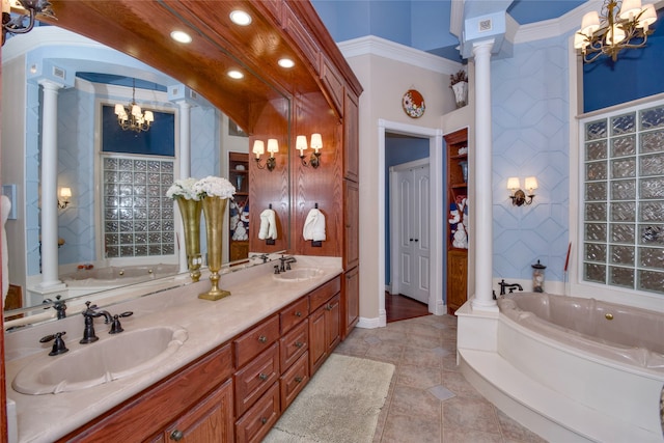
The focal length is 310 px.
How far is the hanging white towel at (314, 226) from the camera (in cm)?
317.0
